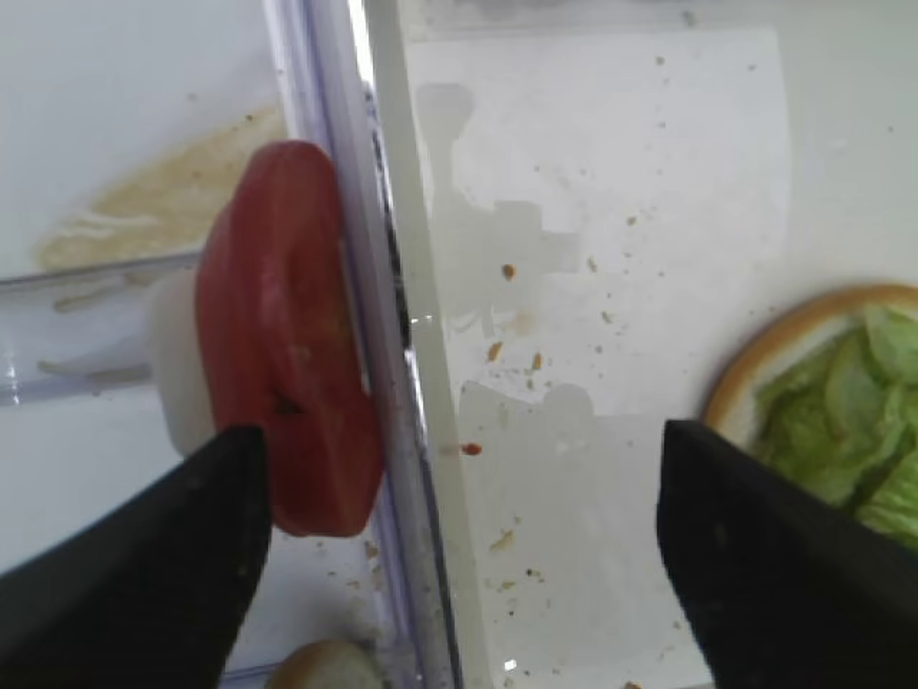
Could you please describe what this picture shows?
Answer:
A close view from above shows a red item leaning against the wall of a clear container, with crumbs scattered on a pale surface, green leafy pieces on a round base to the right, and two dark gripper fingers at the bottom.
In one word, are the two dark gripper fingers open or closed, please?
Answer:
Open
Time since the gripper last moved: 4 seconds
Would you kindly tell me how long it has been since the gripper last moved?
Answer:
It has been 4 seconds since the gripper last moved.
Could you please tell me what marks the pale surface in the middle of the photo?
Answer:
Scattered small brownish crumbs and specks
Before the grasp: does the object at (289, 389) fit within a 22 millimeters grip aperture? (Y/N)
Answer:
N
